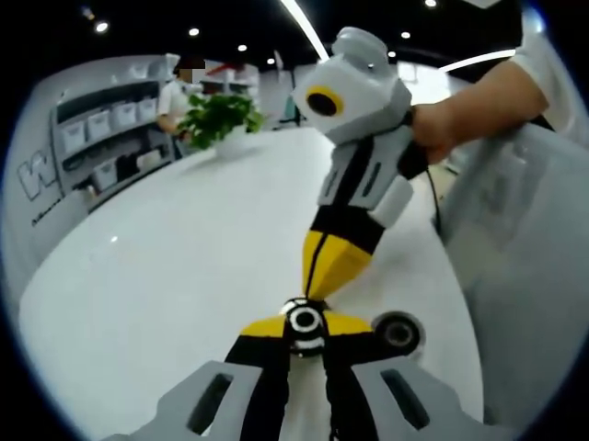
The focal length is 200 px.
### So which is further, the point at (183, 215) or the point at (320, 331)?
the point at (183, 215)

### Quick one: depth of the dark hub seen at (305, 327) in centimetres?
about 11.7 cm

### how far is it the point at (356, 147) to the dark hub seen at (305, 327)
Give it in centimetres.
about 13.5 cm

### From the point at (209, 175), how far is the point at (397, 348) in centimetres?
about 62.4 cm

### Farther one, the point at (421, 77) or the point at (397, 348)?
the point at (421, 77)

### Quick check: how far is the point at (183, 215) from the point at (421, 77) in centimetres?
about 543.6 cm

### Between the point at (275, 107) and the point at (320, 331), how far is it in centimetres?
about 514.1 cm

